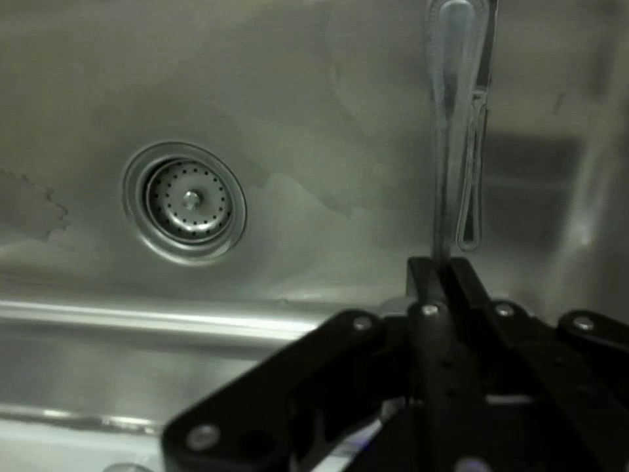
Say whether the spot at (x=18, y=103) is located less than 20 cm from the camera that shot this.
no

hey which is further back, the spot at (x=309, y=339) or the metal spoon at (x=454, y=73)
the metal spoon at (x=454, y=73)

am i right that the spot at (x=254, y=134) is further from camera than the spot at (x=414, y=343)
yes

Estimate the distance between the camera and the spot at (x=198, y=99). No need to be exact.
about 39 cm

